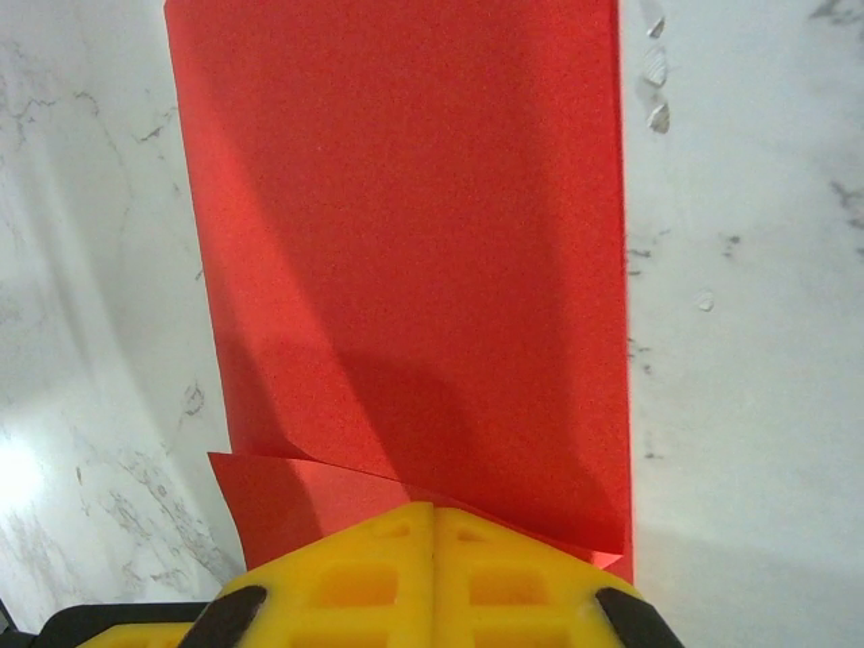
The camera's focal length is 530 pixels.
Gripper aimed at the red paper at pixel [407, 161], within 42 millimeters?
a. No
b. Yes
Answer: a
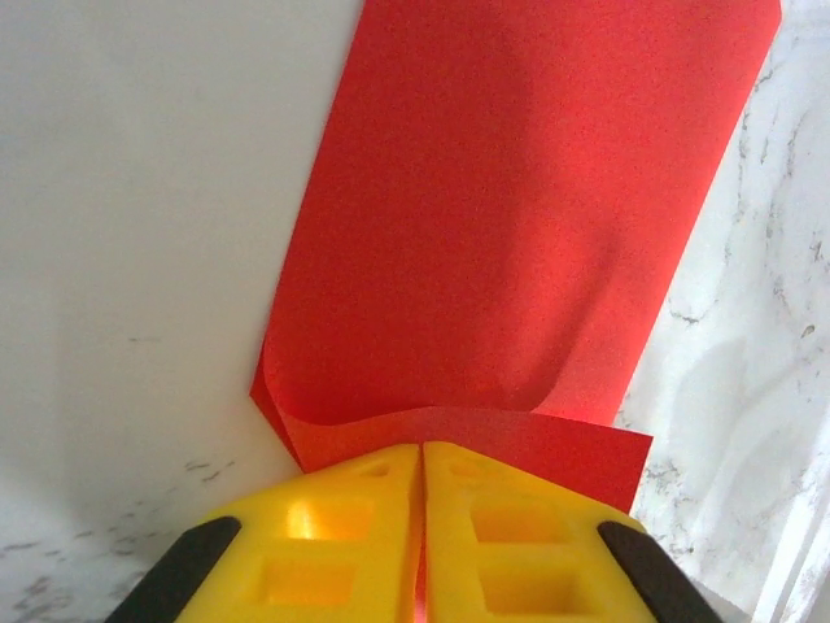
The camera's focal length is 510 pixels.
Gripper aimed at the red sheet at pixel [520, 155], within 30 millimeters?
a. No
b. Yes
Answer: a
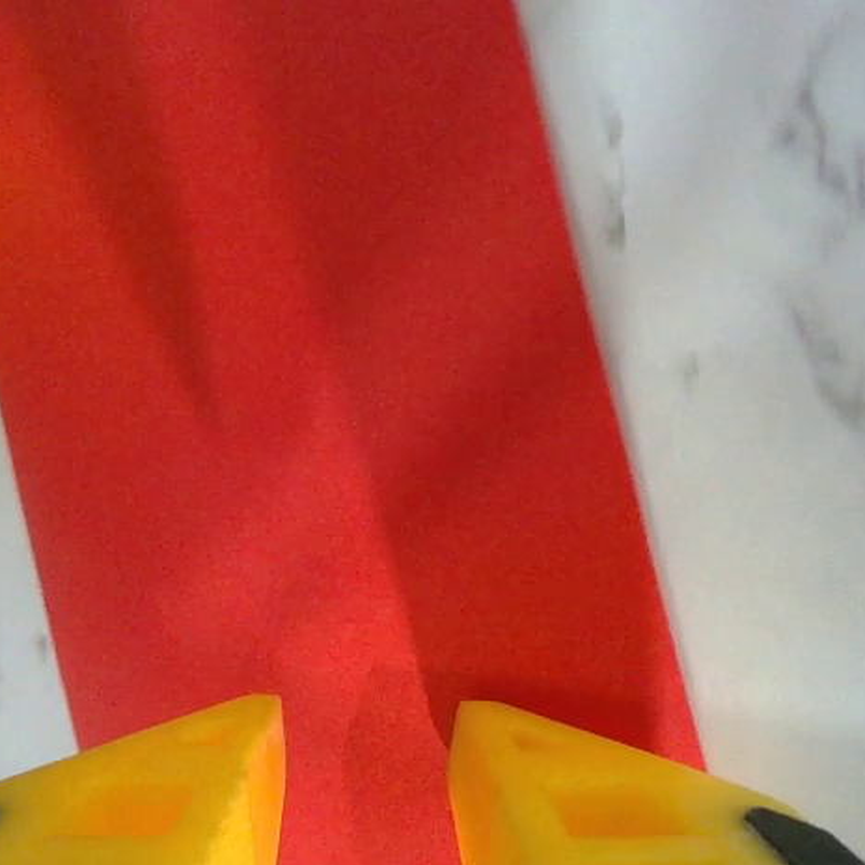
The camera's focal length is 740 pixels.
Gripper aimed at the red sheet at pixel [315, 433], within 10 millimeters?
a. No
b. Yes
Answer: a
